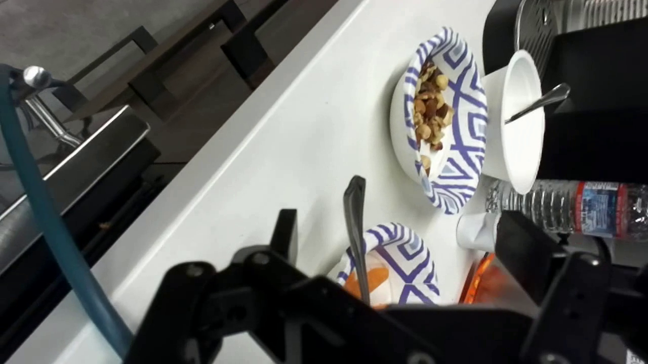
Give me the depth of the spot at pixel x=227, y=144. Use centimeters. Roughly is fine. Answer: 21 centimeters
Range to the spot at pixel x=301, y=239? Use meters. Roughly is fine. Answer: 0.24 meters
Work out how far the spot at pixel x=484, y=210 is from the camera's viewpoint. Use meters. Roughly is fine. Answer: 0.46 meters
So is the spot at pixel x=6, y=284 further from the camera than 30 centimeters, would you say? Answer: no
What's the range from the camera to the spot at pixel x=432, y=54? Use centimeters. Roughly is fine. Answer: 31 centimeters
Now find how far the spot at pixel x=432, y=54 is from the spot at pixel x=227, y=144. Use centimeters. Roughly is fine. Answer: 20 centimeters
